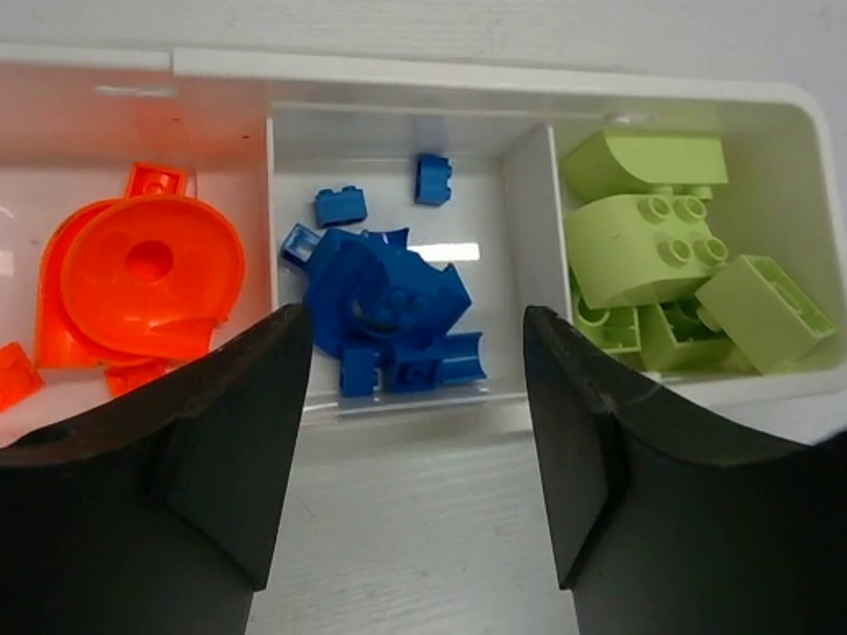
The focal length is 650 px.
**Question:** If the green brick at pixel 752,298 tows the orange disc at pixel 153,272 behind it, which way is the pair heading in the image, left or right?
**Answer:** right

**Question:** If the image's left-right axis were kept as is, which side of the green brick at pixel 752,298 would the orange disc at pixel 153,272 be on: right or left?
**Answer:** left

